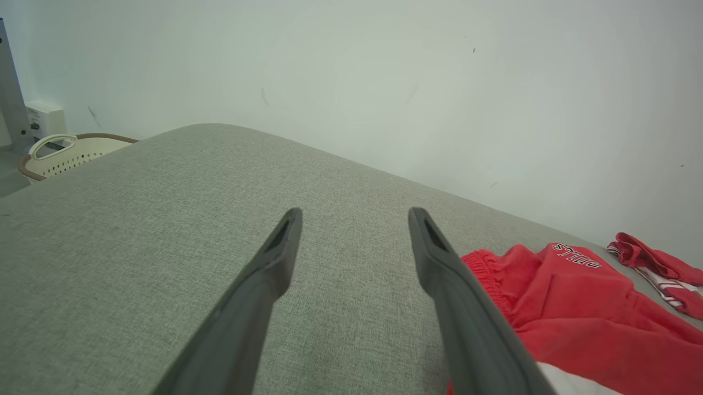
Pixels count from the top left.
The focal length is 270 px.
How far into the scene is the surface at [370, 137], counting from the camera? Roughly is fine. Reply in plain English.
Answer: Approximately 58 centimetres.
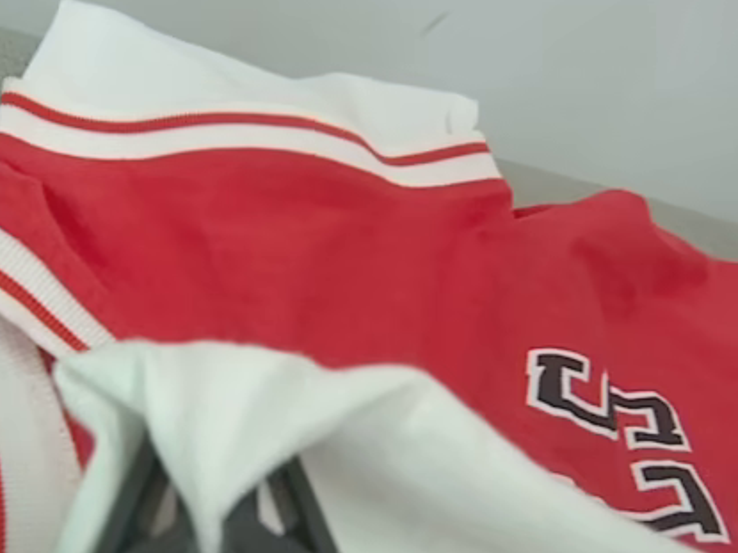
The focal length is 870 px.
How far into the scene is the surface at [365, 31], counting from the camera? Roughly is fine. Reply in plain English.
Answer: Approximately 49 centimetres.
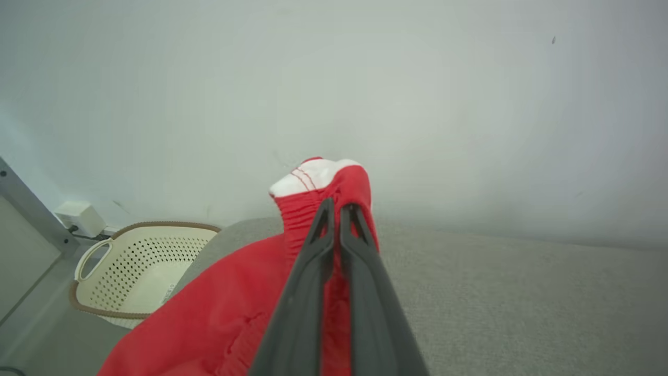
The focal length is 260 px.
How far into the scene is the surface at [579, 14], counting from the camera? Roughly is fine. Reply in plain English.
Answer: Approximately 27 centimetres.
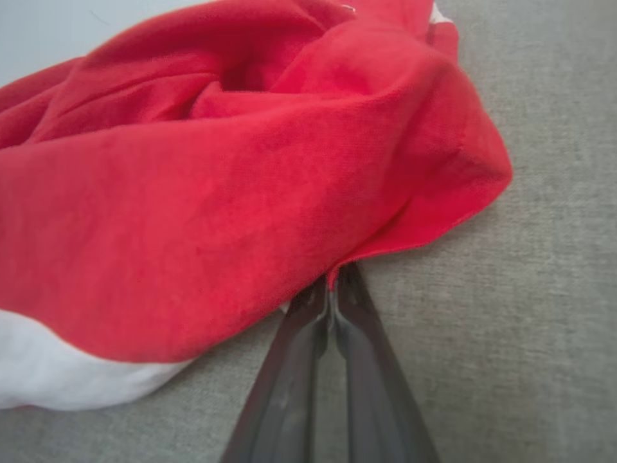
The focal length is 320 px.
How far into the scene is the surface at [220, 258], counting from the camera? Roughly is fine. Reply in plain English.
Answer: Approximately 9 centimetres.
